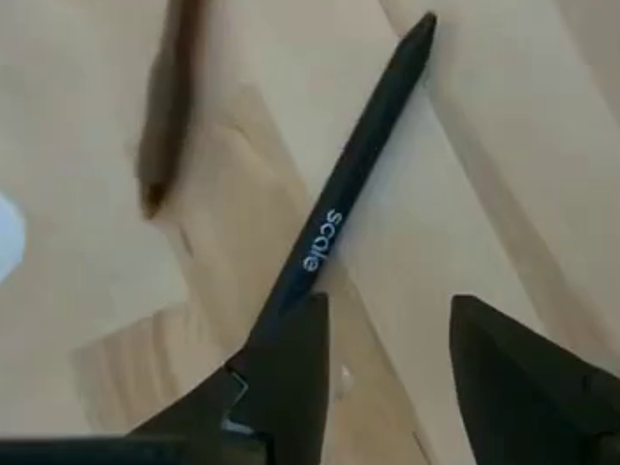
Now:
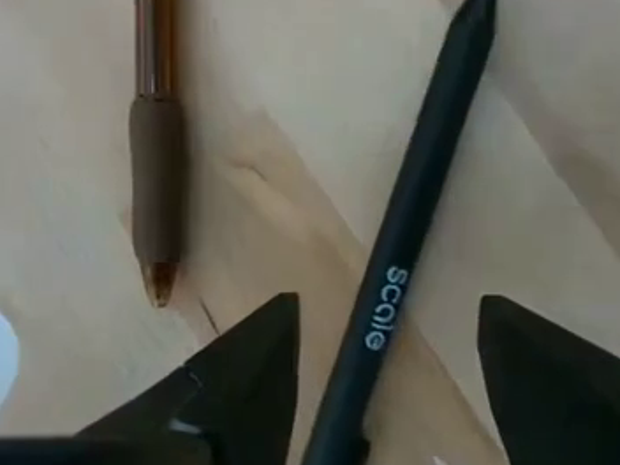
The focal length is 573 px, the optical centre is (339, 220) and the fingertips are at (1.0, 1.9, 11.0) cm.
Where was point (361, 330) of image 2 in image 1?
[301, 255]
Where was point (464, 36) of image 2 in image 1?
[407, 55]
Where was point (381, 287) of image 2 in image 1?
[321, 225]
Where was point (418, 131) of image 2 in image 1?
[365, 116]
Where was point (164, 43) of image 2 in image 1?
[187, 23]
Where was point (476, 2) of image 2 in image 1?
[419, 32]
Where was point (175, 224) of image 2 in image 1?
[172, 157]
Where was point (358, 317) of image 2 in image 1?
[300, 246]
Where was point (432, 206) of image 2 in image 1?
[368, 171]
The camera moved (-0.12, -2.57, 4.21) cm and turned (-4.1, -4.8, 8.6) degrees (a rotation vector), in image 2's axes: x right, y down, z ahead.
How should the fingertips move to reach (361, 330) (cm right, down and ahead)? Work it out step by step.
Match in image 1: (301, 255)
Lens distortion: small
Corrected for the turn = (301, 255) rotated by (4.1, 4.8, -8.6) degrees = (351, 216)
Shift in y = 216 - 330 = -114 px
Pixels from centre = 216 - 220 = -4 px
Depth = (focal length * move down - pixels from centre * move ahead) / shift = (573 * (-2.57) - (-4) * 4.21) / (-114) = (-1472.61 - (-16.84)) / (-114) = -1455.77 / (-114) = 12.8 cm
Right of the camera = (x - centre x) * depth / focal length = (361 - 339) * 12.8 / 573 = 0.5 cm
Down from the camera = (y - centre y) * depth / focal length = (330 - 220) * 12.8 / 573 = 2.5 cm
Offset = (right, down, depth) - fingertips = (0.5, 2.5, 12.8) - (1.0, 1.9, 11.0) = (-0.5, 0.6, 1.8) cm
Between the fingers? maybe
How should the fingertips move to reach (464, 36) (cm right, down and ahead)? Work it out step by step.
Match in image 1: (407, 55)
Lens distortion: small
Corrected for the turn = (407, 55) rotated by (4.1, 4.8, -8.6) degrees = (429, -5)
Shift in y = -5 - 36 = -41 px
Pixels from centre = -5 - 220 = -225 px
Depth = (focal length * move down - pixels from centre * move ahead) / shift = (573 * (-2.57) - (-225) * 4.21) / (-41) = (-1472.61 - (-947.25)) / (-41) = -525.36 / (-41) = 12.8 cm
Right of the camera = (x - centre x) * depth / focal length = (464 - 339) * 12.8 / 573 = 2.8 cm
Down from the camera = (y - centre y) * depth / focal length = (36 - 220) * 12.8 / 573 = -4.1 cm
Offset = (right, down, depth) - fingertips = (2.8, -4.1, 12.8) - (1.0, 1.9, 11.0) = (1.8, -6.0, 1.8) cm
Between the fingers? no
